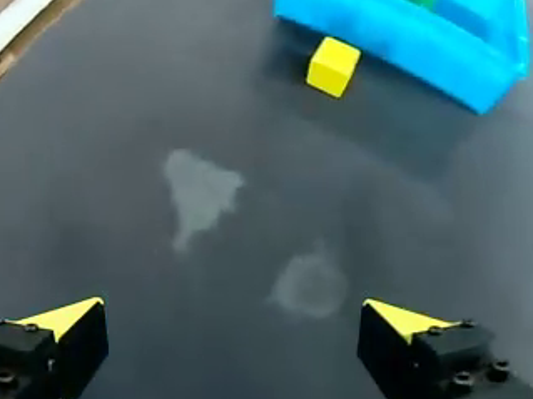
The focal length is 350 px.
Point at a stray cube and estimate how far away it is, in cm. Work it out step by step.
Position in the image: (333, 65)
Edge pixels: (311, 56), (352, 77)
Size in pixels = √((352 − 311)² + (77 − 56)²) = 46 px
Physical size ≈ 3.4 cm
Distance = focal length × physical size ÷ size in pixels = 350 × 3.4 ÷ 46 = 25.9 cm
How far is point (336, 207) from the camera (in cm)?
23.7
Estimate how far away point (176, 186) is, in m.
0.249
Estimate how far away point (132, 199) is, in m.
0.247
